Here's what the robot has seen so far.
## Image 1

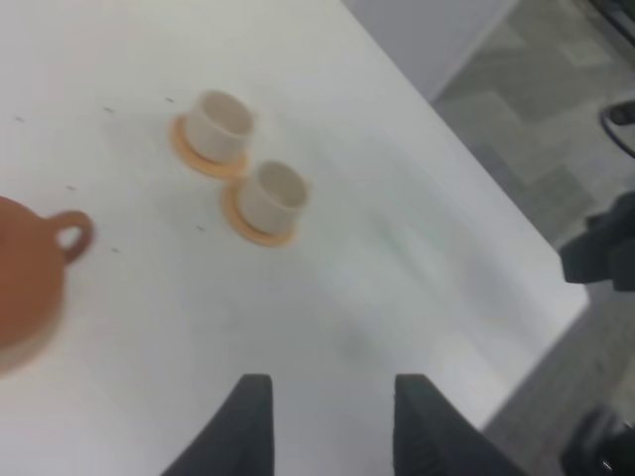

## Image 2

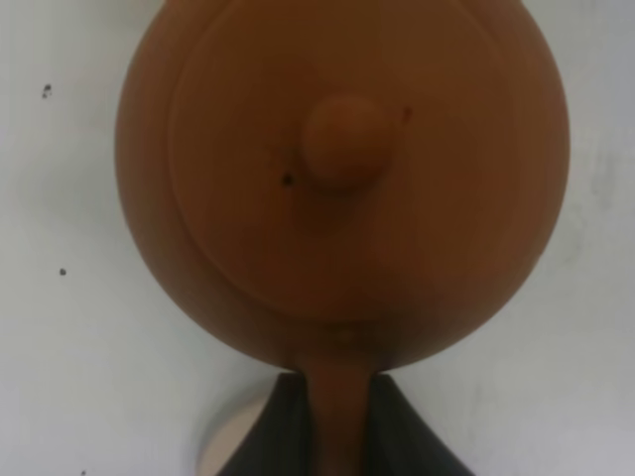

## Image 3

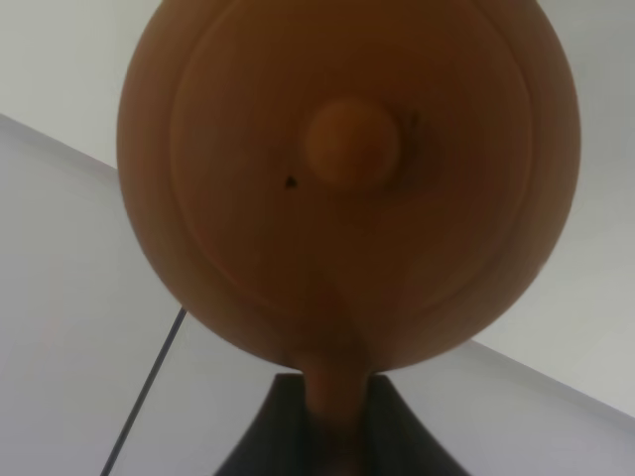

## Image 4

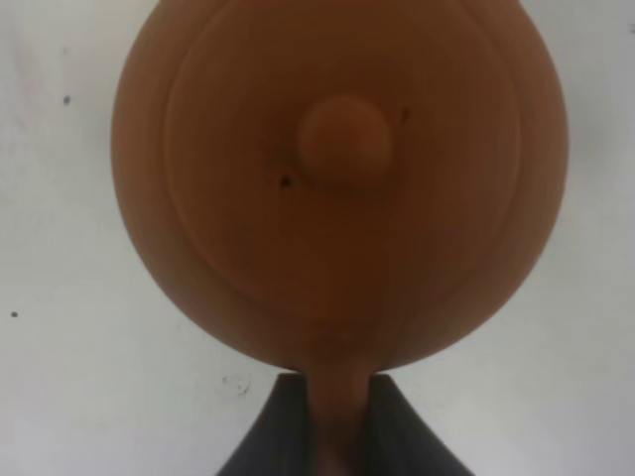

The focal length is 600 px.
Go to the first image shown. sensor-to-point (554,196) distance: 7 ft.
